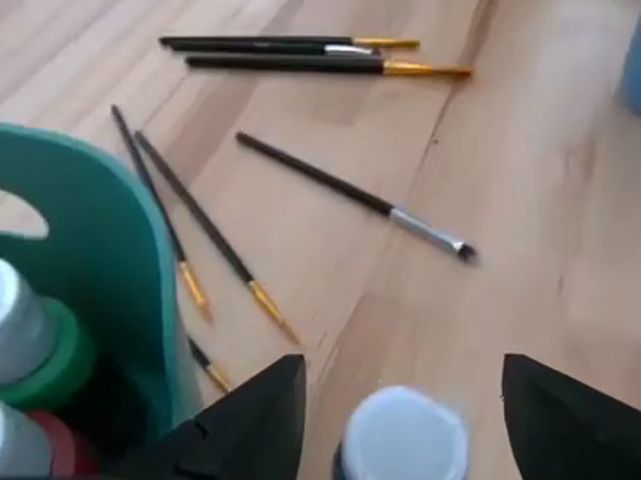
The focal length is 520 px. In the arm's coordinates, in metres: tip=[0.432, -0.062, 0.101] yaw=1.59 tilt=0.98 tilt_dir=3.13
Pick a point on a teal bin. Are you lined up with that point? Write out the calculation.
Teal bin: at (98, 263)
Spot straight below the gripper: (404, 393)
Gap right in the image ≈ -0.088 m
Gap up in the image ≈ 0.049 m
Image right, in the arm's axes = (cos(yaw), sin(yaw)) = (cos(1.59), sin(1.59)) = (-0.019, 1.000)
Image up, in the arm's axes = (-sin(yaw), cos(yaw)) = (-1.000, -0.019)
Move = gap right × image right + gap up × image up = -0.088 × (-0.019, 1.000) + 0.049 × (-1.000, -0.019) = (-0.047, -0.089) m
Target = tip + move = (0.432, -0.062) + (-0.047, -0.089) = (0.385, -0.151) m
Length of the move = √((-0.047)² + (-0.089)²) = 0.101 m
Lined up (within 0.02 m)? 0.101 ≥ 0.02, so no
